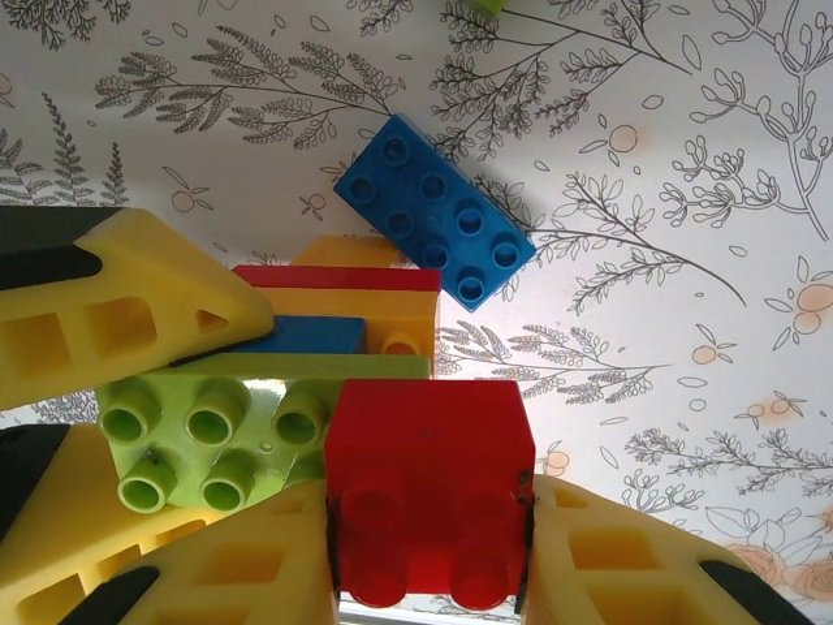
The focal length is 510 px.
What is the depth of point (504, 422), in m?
0.080
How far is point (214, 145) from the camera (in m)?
0.182
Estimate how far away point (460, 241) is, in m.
0.168
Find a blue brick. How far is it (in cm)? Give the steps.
Position in the image: (436, 210)
Endpoints: (365, 149), (505, 281)
Span in the image = √((505 − 365)² + (281 − 149)²) = 192 px
Actual span ≈ 6.2 cm
Depth = focal length × actual span / span in the image = 510 × 6.2 / 192 = 16.5 cm
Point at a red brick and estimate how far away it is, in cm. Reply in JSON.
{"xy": [430, 449], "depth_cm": 7.6}
